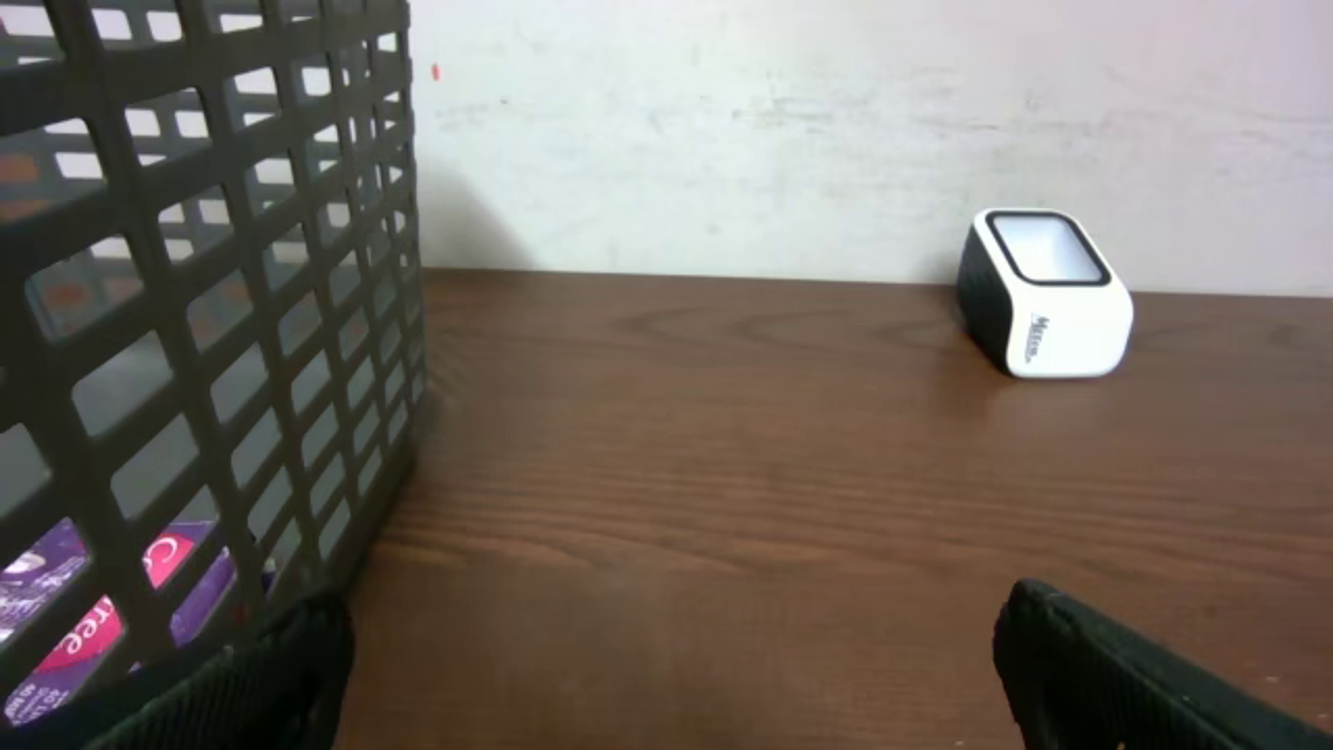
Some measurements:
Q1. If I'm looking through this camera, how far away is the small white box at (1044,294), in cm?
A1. Approximately 45 centimetres

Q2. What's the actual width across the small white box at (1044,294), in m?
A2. Approximately 0.12 metres

